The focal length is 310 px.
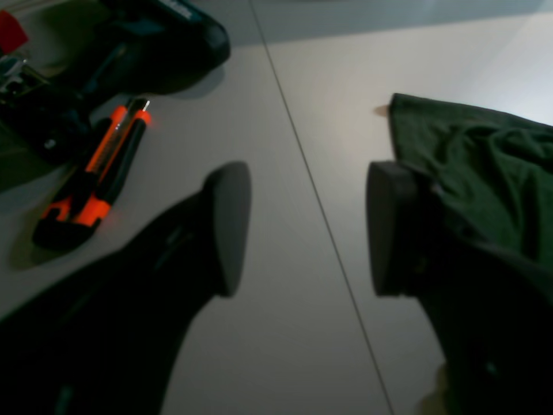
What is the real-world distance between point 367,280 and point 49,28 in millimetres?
506

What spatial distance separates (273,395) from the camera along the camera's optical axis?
24.0 cm

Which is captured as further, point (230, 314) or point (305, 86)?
point (305, 86)

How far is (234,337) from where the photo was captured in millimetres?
257

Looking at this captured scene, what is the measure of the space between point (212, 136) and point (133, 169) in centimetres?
8.2

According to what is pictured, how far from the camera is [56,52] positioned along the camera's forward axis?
0.422 m

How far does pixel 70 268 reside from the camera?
0.989 feet

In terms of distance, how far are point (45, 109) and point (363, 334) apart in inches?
14.11

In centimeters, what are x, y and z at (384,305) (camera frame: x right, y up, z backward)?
(9.5, -8.7, -26.5)

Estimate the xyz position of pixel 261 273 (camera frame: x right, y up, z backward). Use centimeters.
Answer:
(-1.2, -5.8, -27.9)

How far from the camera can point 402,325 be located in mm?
257

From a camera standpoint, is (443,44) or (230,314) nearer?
(230,314)

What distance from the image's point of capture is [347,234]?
11.53 inches

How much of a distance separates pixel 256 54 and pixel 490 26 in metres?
0.351

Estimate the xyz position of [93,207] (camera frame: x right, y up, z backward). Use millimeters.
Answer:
(-166, -1, -311)

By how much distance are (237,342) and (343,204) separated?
155 millimetres

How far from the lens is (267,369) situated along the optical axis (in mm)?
247

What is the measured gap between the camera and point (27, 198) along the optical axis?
333 mm

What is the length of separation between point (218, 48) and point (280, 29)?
10.0 cm

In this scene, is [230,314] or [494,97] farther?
[494,97]

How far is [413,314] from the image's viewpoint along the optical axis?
0.855 ft
